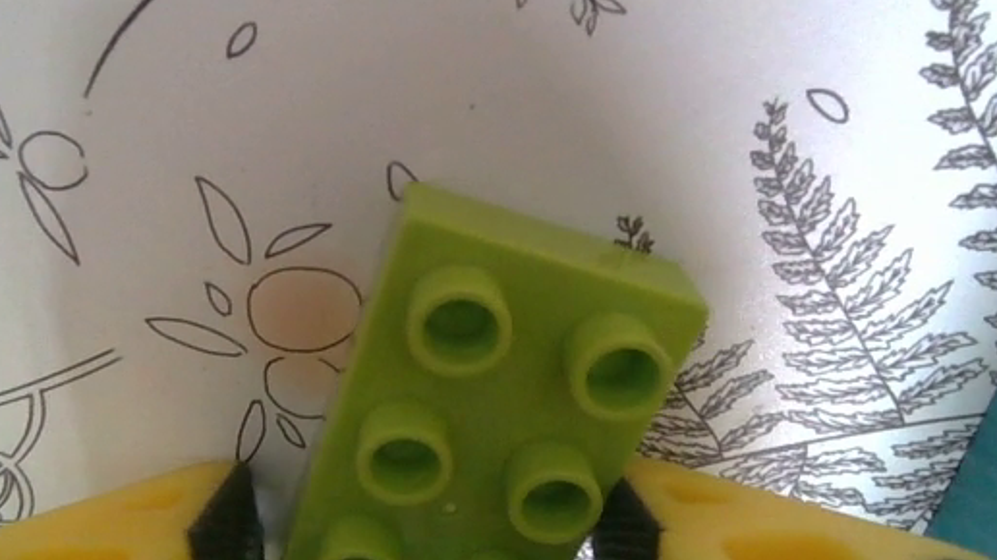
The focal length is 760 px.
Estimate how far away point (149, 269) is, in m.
0.082
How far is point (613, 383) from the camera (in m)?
0.075
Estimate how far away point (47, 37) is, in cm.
7.3
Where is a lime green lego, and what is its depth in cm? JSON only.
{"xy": [522, 342], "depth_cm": 7.4}
